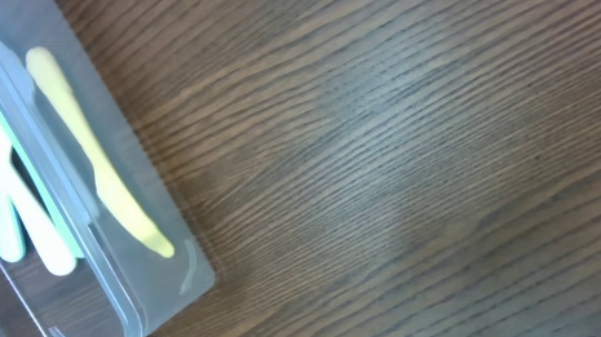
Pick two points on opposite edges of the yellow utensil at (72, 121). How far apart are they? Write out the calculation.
Real size ≈ 17.1 cm
Endpoints: (28, 50), (154, 251)
Apparent size = √((154 - 28)² + (251 - 50)²) = 237 px
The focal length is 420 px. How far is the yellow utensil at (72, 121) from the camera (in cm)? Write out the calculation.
Depth = focal length × real size / apparent size = 420 × 17.1 / 237 = 30.3 cm
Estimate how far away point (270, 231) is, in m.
0.29
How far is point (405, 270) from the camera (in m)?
0.27
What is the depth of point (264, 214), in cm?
28.6
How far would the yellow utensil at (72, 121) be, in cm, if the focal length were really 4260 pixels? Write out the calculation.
Depth = focal length × real size / apparent size = 4260 × 17.1 / 237 = 307.4 cm
